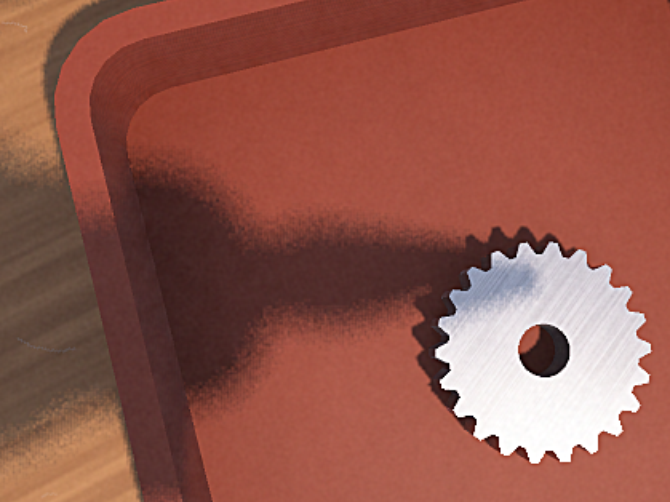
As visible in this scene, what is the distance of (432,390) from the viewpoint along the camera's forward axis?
22.6cm

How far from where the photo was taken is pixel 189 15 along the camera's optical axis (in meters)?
0.193

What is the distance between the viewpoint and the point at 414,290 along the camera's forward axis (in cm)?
22.8

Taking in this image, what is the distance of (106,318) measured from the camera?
186mm

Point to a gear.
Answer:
[574,371]

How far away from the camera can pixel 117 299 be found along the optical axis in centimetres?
18.7

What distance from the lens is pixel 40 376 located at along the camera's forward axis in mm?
226

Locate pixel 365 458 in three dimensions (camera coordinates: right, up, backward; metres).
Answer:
(0.008, -0.055, -0.224)

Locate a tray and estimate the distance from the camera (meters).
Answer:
[437, 149], 0.232 meters

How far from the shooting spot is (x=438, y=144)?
0.232 meters

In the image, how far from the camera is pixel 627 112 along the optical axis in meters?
0.235

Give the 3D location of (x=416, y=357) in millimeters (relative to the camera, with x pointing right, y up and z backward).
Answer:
(22, -29, -227)
